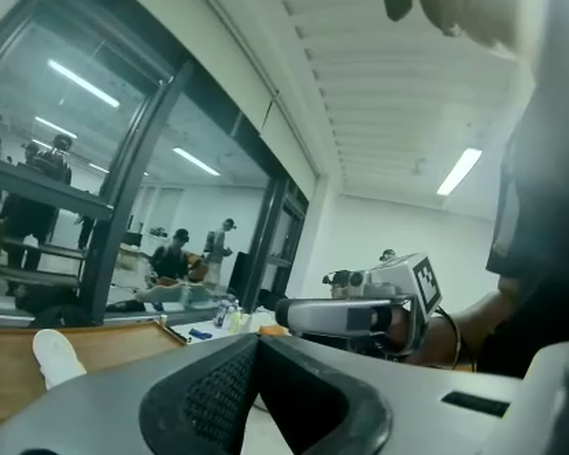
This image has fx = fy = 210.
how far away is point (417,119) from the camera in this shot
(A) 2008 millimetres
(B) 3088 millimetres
(A)
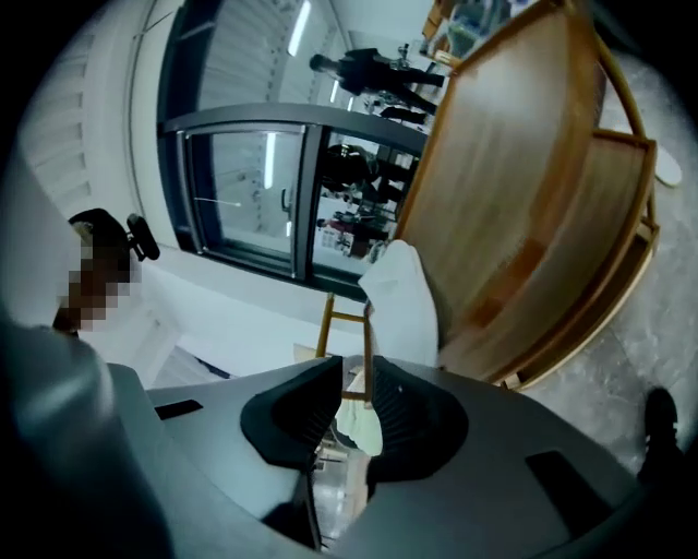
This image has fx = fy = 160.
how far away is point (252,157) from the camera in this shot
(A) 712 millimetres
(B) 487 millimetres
(A)
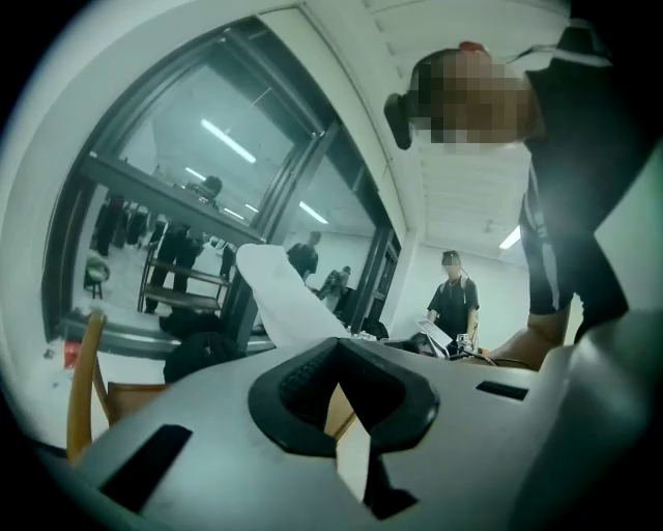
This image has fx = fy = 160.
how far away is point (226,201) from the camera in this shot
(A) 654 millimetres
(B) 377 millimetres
(A)
